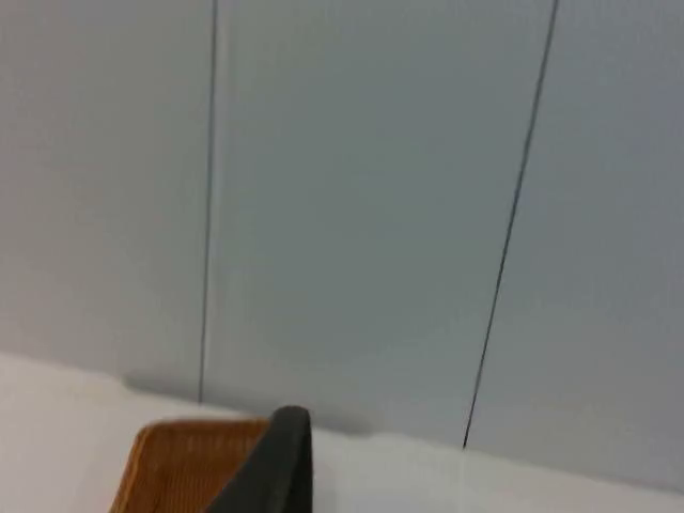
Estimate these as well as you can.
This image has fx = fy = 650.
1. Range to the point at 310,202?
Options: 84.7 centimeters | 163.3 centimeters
84.7 centimeters
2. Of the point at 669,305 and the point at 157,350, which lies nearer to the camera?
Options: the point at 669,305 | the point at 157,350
the point at 669,305
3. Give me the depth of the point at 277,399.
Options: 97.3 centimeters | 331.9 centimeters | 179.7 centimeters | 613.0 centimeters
97.3 centimeters
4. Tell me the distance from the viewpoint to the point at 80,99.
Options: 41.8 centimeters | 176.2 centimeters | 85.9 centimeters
85.9 centimeters
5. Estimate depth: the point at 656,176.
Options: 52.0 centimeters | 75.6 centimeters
75.6 centimeters
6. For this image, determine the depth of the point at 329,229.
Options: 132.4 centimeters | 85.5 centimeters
85.5 centimeters
